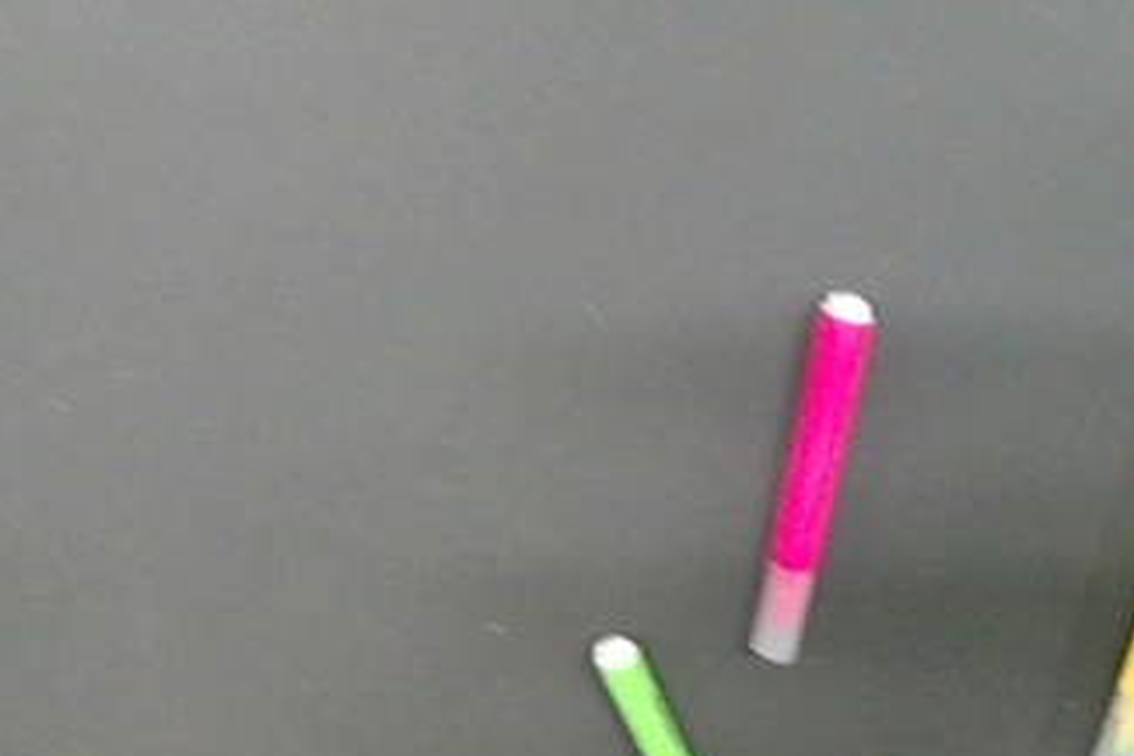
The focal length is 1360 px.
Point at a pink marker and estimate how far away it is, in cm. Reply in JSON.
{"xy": [841, 323], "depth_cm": 44.8}
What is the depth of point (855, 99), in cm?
43.1
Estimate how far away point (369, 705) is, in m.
0.510
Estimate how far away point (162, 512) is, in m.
0.488
